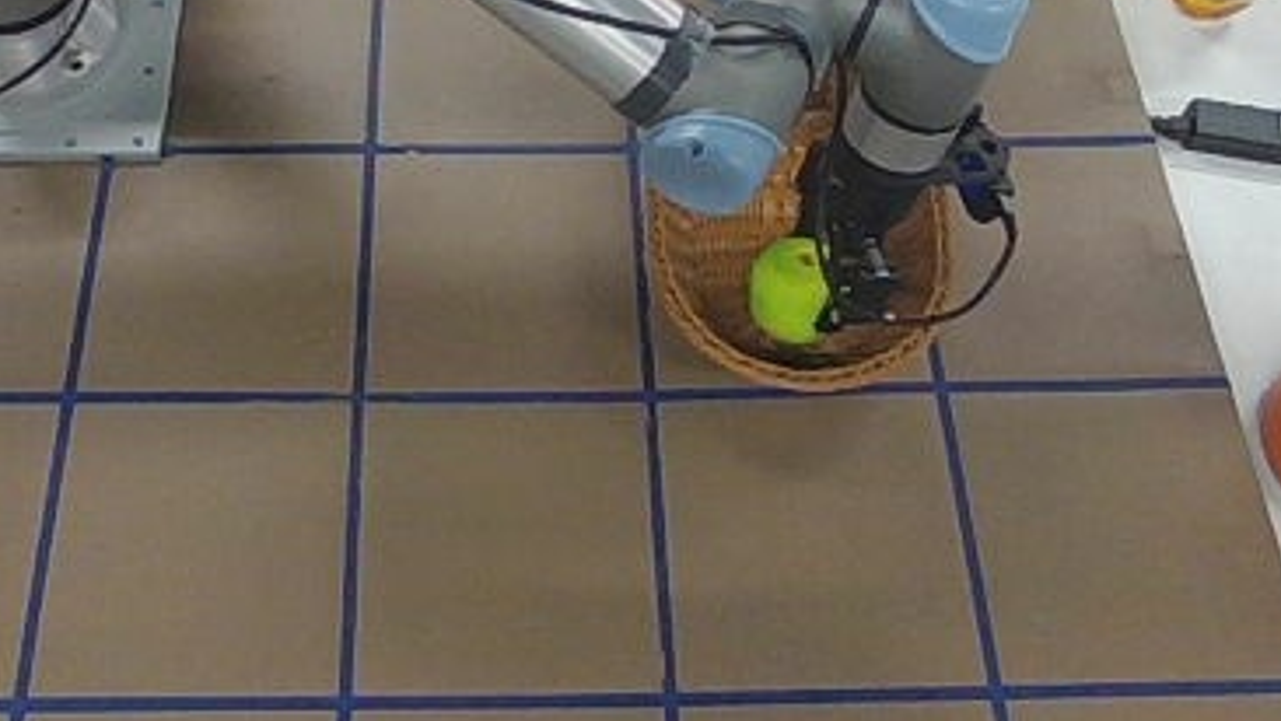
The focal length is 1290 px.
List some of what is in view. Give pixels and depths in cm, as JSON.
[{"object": "black power adapter", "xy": [1237, 131], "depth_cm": 125.6}]
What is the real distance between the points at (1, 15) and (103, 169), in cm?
16.3
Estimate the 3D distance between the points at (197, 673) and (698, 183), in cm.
52.8
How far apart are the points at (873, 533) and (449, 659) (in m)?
0.34
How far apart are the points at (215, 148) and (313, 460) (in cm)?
31.8
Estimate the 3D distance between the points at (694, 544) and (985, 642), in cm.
22.4
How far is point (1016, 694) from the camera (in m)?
0.94
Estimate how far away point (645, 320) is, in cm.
109.6
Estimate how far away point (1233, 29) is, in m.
1.34
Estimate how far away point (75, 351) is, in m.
1.09
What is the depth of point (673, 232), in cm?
106.9
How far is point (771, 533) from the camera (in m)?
1.01
